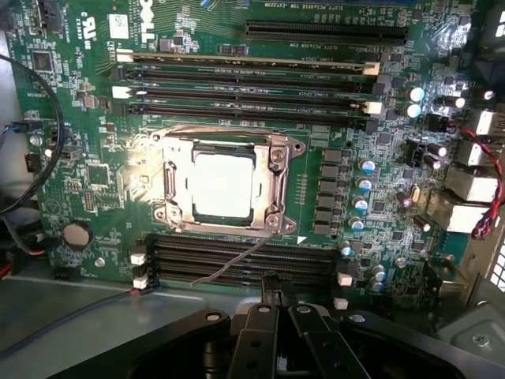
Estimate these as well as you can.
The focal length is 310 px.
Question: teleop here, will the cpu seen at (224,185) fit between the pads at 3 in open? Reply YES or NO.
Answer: YES

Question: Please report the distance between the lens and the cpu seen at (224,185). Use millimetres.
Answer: Depth: 210 mm.

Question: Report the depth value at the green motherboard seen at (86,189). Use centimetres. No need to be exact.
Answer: It's about 23 cm away.

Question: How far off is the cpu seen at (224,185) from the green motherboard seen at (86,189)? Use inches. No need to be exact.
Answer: Straight line: 4 in.

